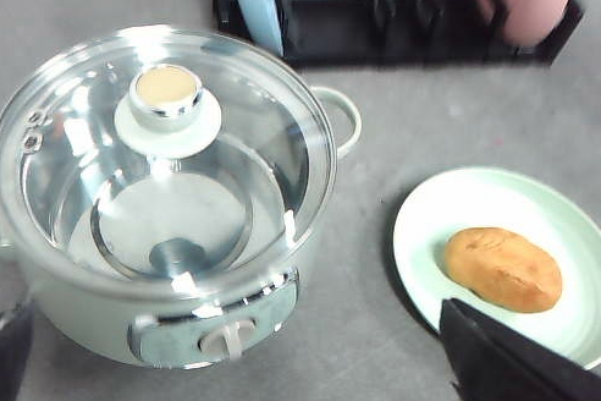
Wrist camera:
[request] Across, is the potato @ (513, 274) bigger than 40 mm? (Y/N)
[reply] Y
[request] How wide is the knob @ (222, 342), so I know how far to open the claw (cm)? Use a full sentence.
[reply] A gripper closing on the knob @ (222, 342) needs an opening of about 3.5 cm.
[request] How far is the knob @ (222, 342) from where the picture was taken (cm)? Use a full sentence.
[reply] Seen from the camera, the knob @ (222, 342) lies at a depth of 36.0 cm.
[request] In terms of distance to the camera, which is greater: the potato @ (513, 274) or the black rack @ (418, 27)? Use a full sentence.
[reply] As for the potato @ (513, 274) and the black rack @ (418, 27), the farther away is the black rack.
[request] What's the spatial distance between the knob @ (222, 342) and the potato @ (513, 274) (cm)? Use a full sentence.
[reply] Going straight from the knob @ (222, 342) to the potato @ (513, 274) covers 25.0 cm.
